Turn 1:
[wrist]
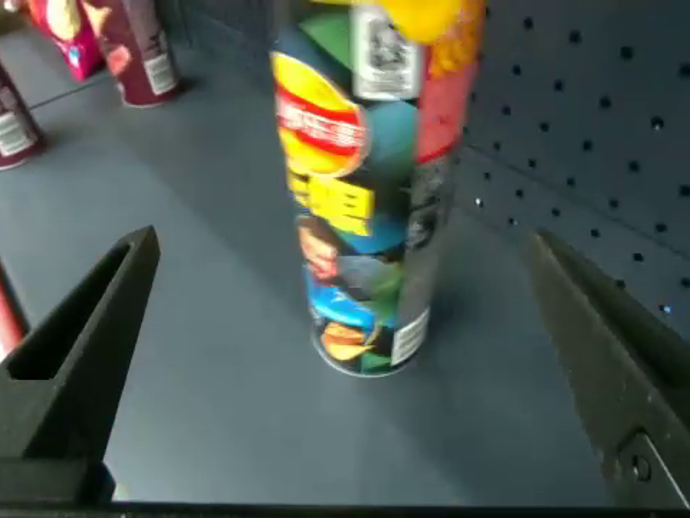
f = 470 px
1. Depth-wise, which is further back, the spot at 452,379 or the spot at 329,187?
spot at 452,379
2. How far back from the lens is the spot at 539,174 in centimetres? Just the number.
30.2
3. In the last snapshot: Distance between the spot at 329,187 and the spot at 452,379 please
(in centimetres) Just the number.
15.1
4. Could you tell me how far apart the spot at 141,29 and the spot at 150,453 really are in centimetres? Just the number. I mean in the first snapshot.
37.5
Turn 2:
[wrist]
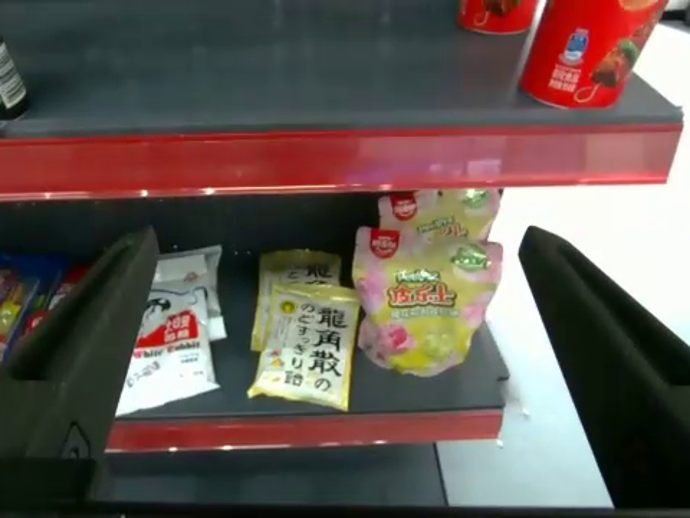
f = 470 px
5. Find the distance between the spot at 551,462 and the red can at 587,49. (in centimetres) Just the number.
106.1
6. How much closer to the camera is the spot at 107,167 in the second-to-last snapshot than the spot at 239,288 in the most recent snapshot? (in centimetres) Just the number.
34.8
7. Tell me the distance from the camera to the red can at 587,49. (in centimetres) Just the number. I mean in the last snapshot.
30.8
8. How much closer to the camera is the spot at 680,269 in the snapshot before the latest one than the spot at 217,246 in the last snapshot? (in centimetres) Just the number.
51.7
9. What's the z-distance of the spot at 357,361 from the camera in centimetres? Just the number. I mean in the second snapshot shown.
67.1
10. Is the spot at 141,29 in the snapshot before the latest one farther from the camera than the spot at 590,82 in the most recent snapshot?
yes
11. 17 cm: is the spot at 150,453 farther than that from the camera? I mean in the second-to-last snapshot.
yes
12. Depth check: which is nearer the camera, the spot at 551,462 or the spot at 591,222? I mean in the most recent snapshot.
spot at 551,462
